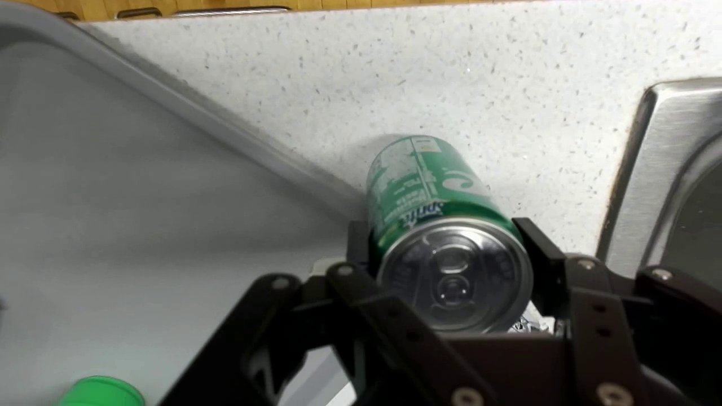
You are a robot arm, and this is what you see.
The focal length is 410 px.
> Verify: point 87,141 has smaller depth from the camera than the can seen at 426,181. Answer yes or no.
No
